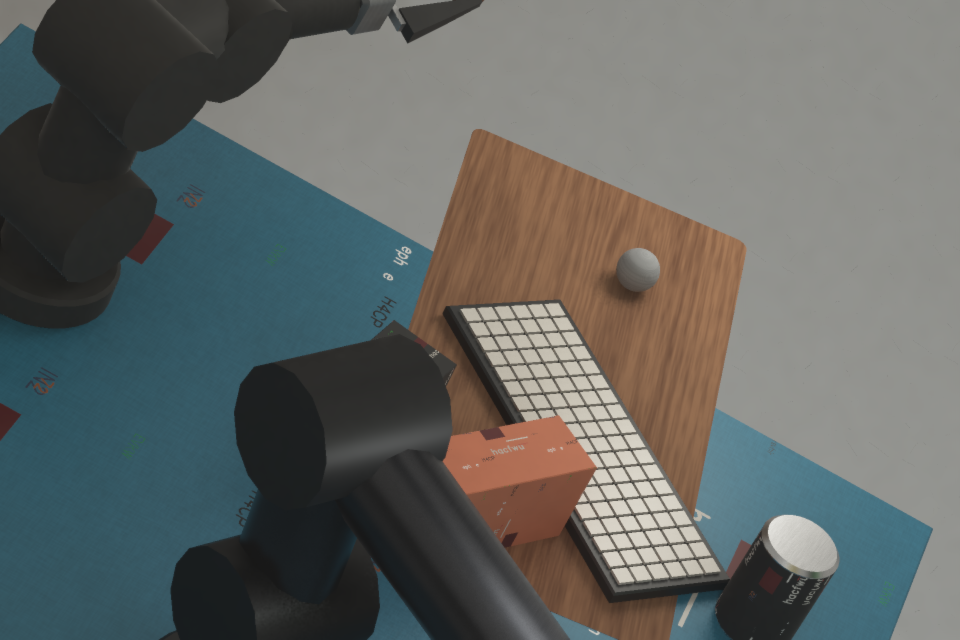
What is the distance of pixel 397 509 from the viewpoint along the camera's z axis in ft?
7.991

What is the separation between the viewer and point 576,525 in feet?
9.722

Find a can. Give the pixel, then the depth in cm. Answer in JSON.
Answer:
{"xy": [777, 580], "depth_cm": 289.2}

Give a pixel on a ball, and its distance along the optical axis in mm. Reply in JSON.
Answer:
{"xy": [638, 269], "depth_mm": 3234}

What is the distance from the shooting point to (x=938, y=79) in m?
5.009

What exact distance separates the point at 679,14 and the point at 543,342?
1.824 meters

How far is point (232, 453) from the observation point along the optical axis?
9.475ft

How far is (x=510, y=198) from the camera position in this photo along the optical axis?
329.9cm

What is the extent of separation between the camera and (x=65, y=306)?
2.898 meters

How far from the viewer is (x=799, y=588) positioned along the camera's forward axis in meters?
2.892

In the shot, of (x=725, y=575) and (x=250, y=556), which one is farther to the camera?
(x=725, y=575)

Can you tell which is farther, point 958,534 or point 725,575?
point 958,534

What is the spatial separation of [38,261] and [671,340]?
2.174 ft

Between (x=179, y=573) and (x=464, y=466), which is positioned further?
(x=464, y=466)

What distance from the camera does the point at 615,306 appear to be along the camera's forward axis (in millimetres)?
3236

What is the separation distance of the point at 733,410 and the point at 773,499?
1.141 metres

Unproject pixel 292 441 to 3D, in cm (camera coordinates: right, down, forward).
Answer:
(-13.6, 8.8, 241.3)

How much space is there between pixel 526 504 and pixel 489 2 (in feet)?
6.310

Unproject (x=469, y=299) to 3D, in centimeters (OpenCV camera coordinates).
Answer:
(-1.0, -1.9, 316.1)
